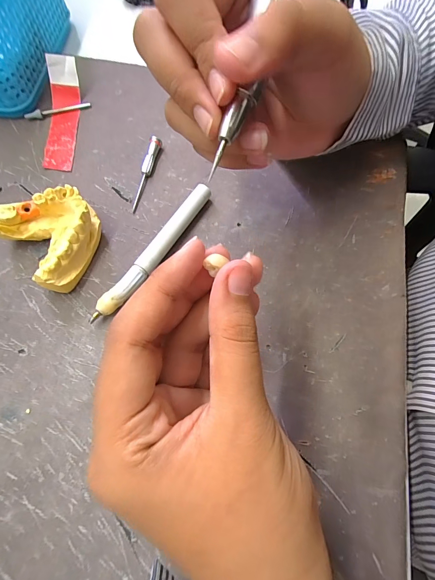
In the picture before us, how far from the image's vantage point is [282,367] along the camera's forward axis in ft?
0.596

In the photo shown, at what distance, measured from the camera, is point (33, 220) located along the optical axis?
193 mm

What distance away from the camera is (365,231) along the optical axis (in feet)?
0.701

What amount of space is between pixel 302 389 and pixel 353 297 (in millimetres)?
68

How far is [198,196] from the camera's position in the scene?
202mm

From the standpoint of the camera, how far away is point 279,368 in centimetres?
18.2

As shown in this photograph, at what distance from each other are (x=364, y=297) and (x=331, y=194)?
0.079 m

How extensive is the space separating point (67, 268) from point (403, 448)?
8.53 inches

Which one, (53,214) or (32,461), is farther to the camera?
(53,214)

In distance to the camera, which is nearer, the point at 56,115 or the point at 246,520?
the point at 246,520

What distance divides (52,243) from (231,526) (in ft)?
0.573

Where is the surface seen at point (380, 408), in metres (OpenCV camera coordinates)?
(0.093, 0.068, 0.176)

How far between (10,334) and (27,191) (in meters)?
0.100

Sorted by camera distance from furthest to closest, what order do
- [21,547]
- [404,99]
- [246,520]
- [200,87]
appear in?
[404,99] > [21,547] > [200,87] > [246,520]

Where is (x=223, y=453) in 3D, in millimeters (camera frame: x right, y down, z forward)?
(2, 50, 95)

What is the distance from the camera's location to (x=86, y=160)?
0.227m

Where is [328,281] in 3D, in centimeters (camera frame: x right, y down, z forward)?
(7.2, -0.6, 20.1)

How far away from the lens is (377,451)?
0.553 feet

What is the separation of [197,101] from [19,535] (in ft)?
0.704

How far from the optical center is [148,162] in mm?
220

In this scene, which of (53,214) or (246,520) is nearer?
(246,520)

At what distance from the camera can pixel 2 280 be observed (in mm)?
194

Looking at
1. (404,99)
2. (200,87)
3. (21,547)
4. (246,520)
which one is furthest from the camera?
(404,99)
